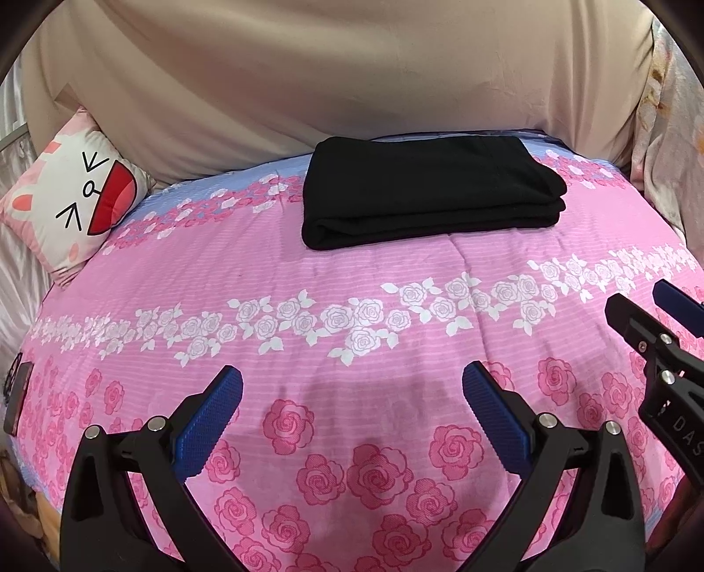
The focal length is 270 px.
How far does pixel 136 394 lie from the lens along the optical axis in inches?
7.02

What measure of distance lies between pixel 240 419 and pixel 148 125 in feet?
1.99

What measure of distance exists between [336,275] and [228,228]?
202mm

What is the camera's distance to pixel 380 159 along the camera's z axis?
31.6 centimetres

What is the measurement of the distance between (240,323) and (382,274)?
134 mm

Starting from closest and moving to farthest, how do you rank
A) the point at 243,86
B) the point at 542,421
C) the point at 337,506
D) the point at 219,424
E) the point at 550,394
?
1. the point at 542,421
2. the point at 219,424
3. the point at 337,506
4. the point at 550,394
5. the point at 243,86

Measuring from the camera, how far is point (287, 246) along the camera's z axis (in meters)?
0.30

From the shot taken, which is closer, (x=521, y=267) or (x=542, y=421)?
(x=542, y=421)

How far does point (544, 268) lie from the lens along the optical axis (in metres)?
0.22

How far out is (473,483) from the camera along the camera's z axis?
4.50 inches

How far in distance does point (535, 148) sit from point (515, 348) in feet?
1.63

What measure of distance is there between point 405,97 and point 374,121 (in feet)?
0.26

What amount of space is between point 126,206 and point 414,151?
665 millimetres

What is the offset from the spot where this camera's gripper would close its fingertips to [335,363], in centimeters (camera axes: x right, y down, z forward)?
(-1.1, 2.0, 5.7)

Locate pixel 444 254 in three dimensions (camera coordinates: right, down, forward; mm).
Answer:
(91, -31, 251)

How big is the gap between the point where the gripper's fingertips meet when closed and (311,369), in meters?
0.07

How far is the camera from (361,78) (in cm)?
33.4

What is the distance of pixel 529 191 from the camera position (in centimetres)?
23.7

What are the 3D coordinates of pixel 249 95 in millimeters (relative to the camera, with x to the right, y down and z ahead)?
(-175, -332, 362)

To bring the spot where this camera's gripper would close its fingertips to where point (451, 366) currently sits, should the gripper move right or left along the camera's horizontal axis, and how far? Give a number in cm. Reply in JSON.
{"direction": "right", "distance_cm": 7.0}

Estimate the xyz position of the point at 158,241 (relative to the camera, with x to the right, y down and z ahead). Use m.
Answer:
(-0.329, -0.077, 0.376)

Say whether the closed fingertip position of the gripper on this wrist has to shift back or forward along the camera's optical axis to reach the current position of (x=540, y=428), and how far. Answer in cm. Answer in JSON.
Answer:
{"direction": "back", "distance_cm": 7.2}

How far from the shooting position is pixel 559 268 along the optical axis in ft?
0.70

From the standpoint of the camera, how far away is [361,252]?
0.882 feet

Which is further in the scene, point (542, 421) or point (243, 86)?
point (243, 86)

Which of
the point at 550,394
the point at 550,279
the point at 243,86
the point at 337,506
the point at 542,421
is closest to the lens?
the point at 542,421

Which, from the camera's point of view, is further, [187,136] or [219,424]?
[187,136]
